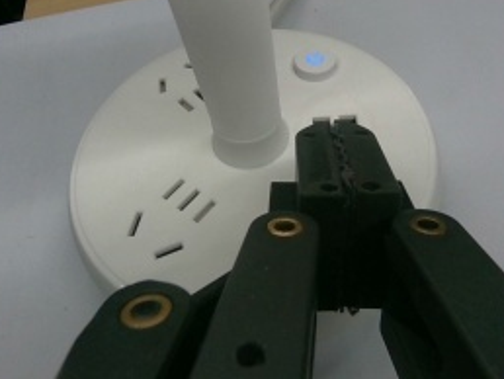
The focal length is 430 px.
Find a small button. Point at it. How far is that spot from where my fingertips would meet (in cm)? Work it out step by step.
Where the fingertips would meet: pixel (327, 172), depth ≈ 11.4 cm
Small button: pixel (315, 61), depth ≈ 15.4 cm
Ahead = object depth − fingertip depth = 15.4 − 11.4 = 4.0 cm
Right of the fingertips ≈ -0.1 cm
Down from the fingertips ≈ -3.8 cm
Total distance = √(ahead² + right² + down²) = √(4.0² + (-0.1)² + (-3.8)²) = 5.5 cm
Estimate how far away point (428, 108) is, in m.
0.181
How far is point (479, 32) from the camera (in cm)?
20.8
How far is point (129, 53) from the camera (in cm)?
21.6
